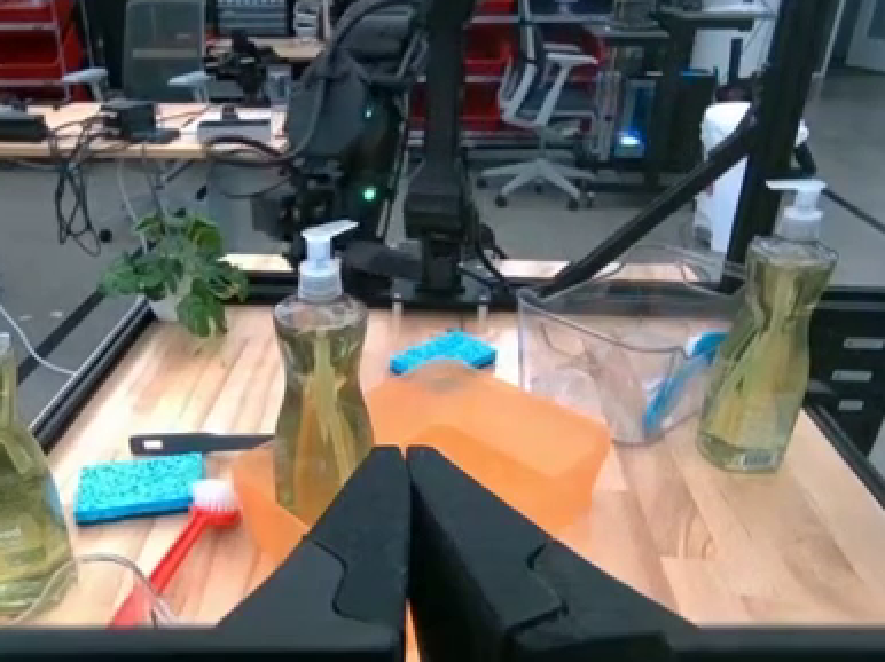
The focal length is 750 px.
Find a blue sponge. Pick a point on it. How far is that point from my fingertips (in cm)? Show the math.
Where the fingertips would meet: at (409, 487), depth: about 11.0 cm
Blue sponge: at (129, 489), depth: about 61.7 cm
Forward = object depth - fingertip depth = 61.7 - 11.0 = 50.7 cm
Right of the fingertips: about -18.6 cm
Down from the fingertips: about 9.1 cm
Total distance = sqrt(forward^2 + right^2 + down^2) = sqrt(50.7^2 + (-18.6)^2 + 9.1^2) = 54.8 cm
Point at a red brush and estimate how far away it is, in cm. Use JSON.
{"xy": [214, 500], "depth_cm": 57.7}
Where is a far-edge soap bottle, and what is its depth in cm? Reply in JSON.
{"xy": [322, 431], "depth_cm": 49.4}
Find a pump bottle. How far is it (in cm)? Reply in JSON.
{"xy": [5, 514], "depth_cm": 48.4}
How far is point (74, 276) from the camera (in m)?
3.26
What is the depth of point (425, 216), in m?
0.90
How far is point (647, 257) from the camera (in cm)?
94.4
